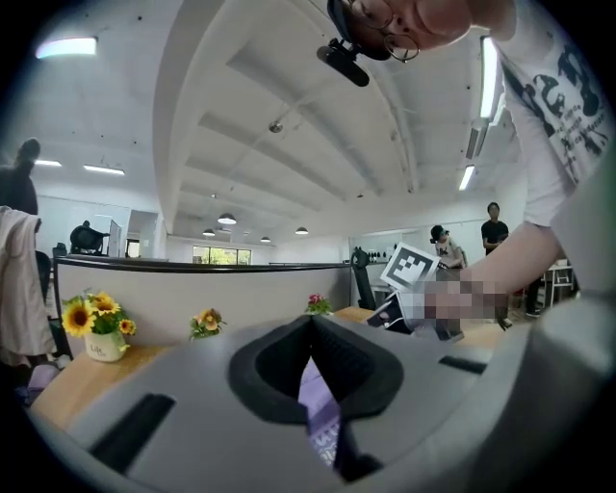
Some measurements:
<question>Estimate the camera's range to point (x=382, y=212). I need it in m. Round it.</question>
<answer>Around 4.9 m.</answer>
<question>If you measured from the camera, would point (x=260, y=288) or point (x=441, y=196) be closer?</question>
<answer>The closer one is point (x=260, y=288).</answer>
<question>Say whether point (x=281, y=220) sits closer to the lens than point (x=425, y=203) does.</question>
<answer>no</answer>
